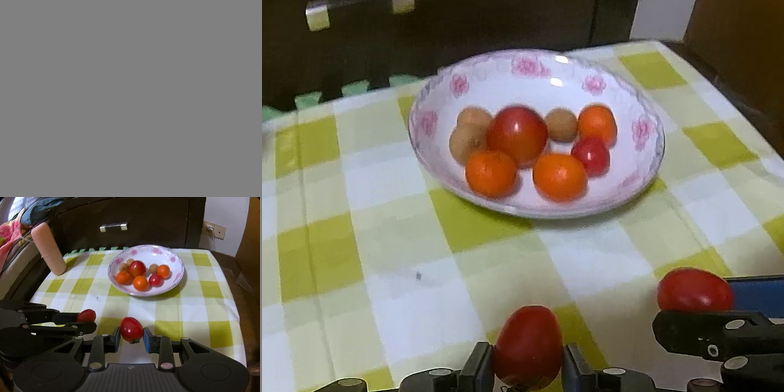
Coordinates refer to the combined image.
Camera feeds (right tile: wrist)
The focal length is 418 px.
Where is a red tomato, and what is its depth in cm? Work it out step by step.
Position in the image: (528, 352)
Opposite edges: (521, 307), (533, 391)
Size in the image = sqrt((533 - 521)**2 + (391 - 307)**2) = 85 px
Real size ~ 3.2 cm
Distance = focal length * real size / size in the image = 418 * 3.2 / 85 = 15.7 cm
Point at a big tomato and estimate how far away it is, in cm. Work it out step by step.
Position in the image: (518, 133)
Opposite edges: (493, 119), (544, 149)
Size in the image = sqrt((544 - 493)**2 + (149 - 119)**2) = 59 px
Real size ~ 3.9 cm
Distance = focal length * real size / size in the image = 418 * 3.9 / 59 = 27.6 cm
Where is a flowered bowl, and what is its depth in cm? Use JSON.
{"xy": [636, 183], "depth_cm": 26.3}
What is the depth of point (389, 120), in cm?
31.8
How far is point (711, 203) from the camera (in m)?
0.300
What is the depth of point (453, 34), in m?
0.344
